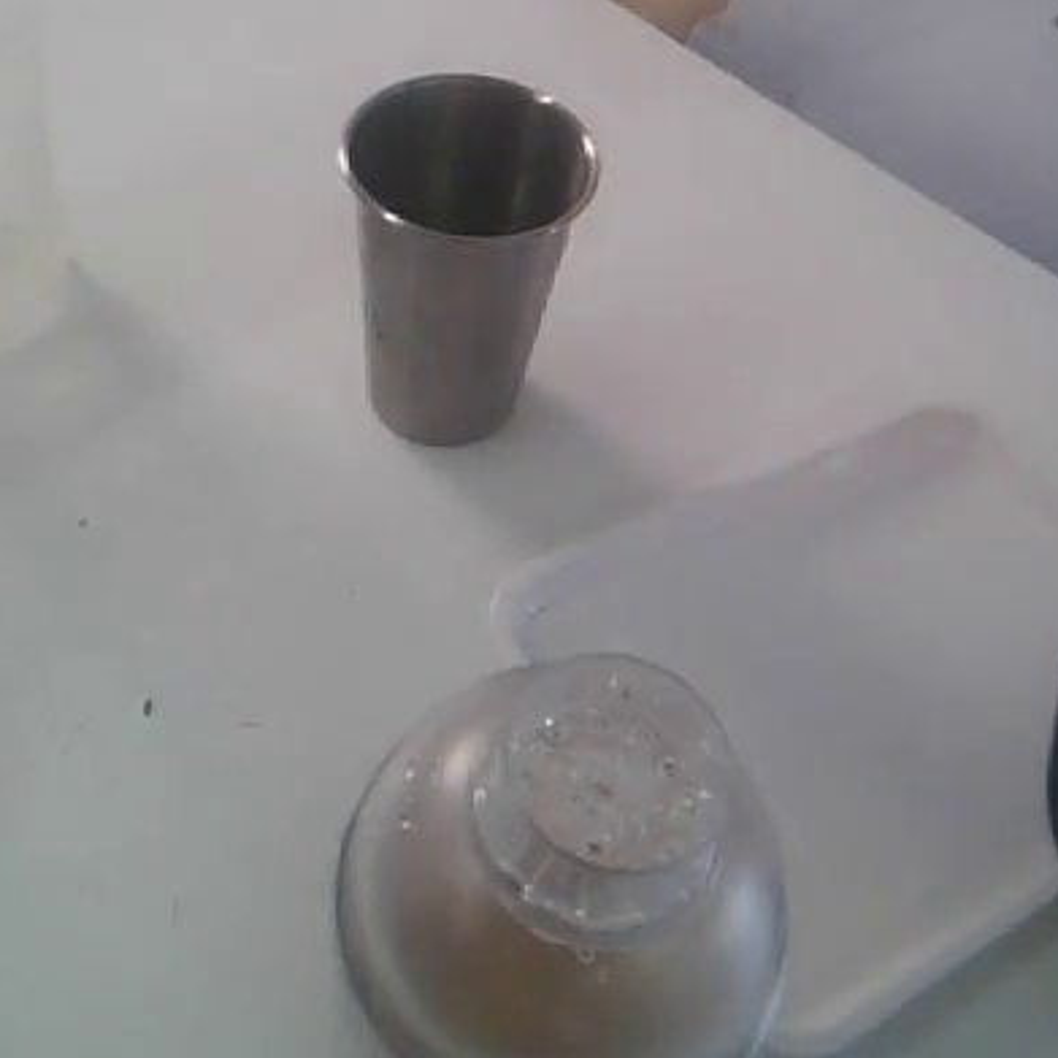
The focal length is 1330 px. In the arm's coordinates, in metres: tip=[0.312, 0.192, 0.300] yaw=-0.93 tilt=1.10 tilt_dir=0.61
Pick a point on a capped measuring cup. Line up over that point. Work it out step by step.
Capped measuring cup: pixel (564, 953)
Where the gripper would land: below the image
Offset right in the image: about 0.018 m
Offset up in the image: about 0.026 m
Image right, in the arm's axes = (cos(yaw), sin(yaw)) = (cos(-0.93), sin(-0.93)) = (0.598, -0.802)
Image up, in the arm's axes = (-sin(yaw), cos(yaw)) = (0.802, 0.598)
Move = offset right * image right + offset up * image up = 0.018 * (0.598, -0.802) + 0.026 * (0.802, 0.598) = (0.032, 0.001) m
New position = tip + move = (0.312, 0.192) + (0.032, 0.001) = (0.344, 0.193) m
Distance to move = sqrt(0.032^2 + 0.001^2) = 0.032 m
Lined up before moving (within 0.02 m)? 0.032 >= 0.02, so no
